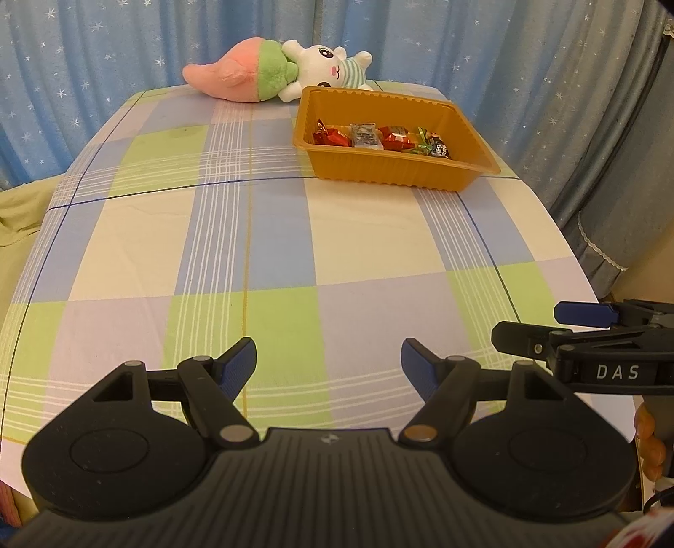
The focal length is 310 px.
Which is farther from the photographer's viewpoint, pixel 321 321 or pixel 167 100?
pixel 167 100

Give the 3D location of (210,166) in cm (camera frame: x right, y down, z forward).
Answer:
(-17.4, -14.9, 42.4)

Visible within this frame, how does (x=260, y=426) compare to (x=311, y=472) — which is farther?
(x=260, y=426)

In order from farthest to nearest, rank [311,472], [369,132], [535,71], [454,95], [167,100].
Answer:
[454,95] > [535,71] > [167,100] > [369,132] > [311,472]

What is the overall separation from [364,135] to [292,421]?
40.1 cm

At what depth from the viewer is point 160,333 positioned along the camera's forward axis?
27.0cm

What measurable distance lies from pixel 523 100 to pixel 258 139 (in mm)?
819

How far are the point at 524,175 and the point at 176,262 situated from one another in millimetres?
1394

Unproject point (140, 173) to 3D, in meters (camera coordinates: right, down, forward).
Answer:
(-0.293, -0.145, 0.409)

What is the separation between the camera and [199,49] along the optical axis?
24.06 inches

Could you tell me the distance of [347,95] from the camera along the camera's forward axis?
1.557 feet

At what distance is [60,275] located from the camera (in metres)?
0.290

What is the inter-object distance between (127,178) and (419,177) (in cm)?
43.3

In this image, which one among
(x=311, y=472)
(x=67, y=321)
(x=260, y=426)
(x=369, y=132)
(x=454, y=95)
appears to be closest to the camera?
(x=311, y=472)

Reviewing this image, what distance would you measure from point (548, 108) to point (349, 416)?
129.4cm

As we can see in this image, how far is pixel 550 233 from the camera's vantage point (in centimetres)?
40.0

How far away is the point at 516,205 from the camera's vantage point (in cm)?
43.3

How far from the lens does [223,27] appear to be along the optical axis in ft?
1.966

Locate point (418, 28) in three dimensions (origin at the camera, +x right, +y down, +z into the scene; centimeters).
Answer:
(22.8, -61.4, 61.3)

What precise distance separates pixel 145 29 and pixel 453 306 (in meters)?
0.890

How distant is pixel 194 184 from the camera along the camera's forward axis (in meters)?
0.398

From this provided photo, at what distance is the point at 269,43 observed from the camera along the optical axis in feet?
1.584

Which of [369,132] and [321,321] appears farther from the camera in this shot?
[369,132]
